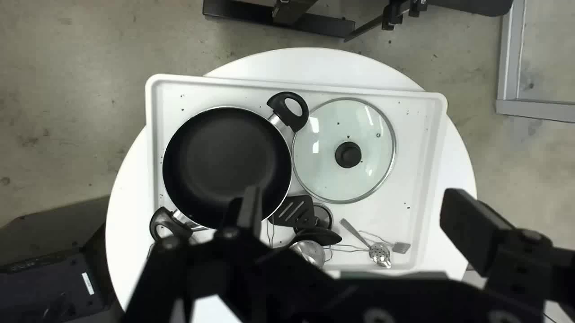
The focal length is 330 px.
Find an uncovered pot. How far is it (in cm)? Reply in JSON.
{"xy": [227, 163], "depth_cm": 73.9}
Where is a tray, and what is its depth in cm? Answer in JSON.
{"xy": [417, 179], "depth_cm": 80.5}
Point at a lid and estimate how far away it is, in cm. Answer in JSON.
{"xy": [344, 150], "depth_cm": 74.5}
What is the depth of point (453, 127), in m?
0.801
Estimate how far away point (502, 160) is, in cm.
178.1
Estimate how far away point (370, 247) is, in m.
0.820
